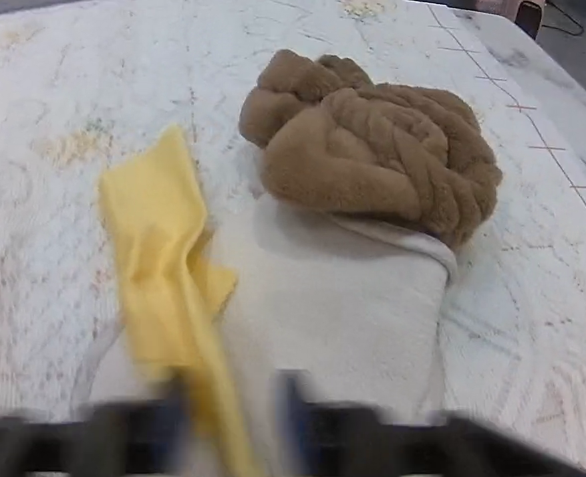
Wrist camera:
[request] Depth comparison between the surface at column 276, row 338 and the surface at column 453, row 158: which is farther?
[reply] The more distant is the surface at column 453, row 158.
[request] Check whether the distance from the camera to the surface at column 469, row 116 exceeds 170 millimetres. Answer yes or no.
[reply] Yes.
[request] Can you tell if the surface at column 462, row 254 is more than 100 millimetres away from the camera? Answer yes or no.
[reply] Yes.
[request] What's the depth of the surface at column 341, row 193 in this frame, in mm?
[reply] 188 millimetres or so.
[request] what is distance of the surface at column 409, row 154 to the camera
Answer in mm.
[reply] Depth: 188 millimetres.
